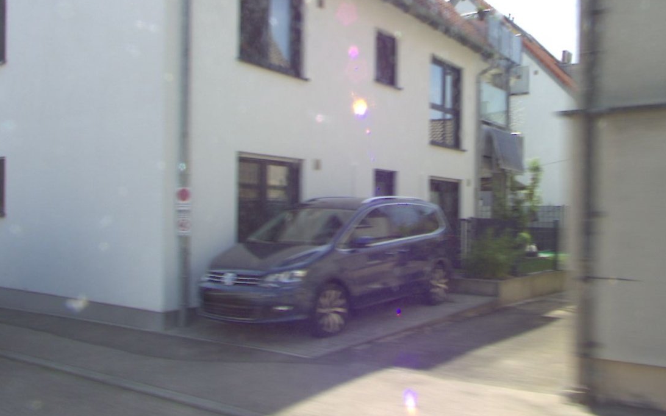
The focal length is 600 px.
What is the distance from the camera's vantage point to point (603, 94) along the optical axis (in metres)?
4.59

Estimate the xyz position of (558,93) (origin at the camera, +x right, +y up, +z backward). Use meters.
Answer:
(9.70, 4.73, -25.09)

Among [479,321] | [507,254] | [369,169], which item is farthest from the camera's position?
[369,169]

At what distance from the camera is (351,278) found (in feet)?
25.0

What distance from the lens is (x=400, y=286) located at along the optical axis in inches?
337

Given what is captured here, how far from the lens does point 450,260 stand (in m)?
10.1

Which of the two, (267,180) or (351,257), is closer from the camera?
(351,257)

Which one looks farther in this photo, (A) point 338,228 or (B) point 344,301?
(A) point 338,228

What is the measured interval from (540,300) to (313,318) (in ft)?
21.4

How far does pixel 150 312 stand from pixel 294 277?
7.67ft

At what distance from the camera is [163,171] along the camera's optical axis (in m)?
8.17

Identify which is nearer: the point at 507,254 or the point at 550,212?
the point at 507,254

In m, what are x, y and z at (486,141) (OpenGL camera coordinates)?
(4.24, 1.75, -16.17)

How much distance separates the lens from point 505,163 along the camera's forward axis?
53.0ft

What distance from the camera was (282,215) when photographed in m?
9.00

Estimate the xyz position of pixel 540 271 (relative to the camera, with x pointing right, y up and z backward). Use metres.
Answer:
(4.58, -1.34, -12.87)

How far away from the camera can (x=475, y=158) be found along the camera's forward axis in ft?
51.3

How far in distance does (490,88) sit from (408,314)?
30.1ft

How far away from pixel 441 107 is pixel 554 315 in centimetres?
626

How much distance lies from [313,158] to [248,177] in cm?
144

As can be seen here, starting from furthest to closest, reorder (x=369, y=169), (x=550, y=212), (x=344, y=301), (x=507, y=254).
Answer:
1. (x=550, y=212)
2. (x=369, y=169)
3. (x=507, y=254)
4. (x=344, y=301)

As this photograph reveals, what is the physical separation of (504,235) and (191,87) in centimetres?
647

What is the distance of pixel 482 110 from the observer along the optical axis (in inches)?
622
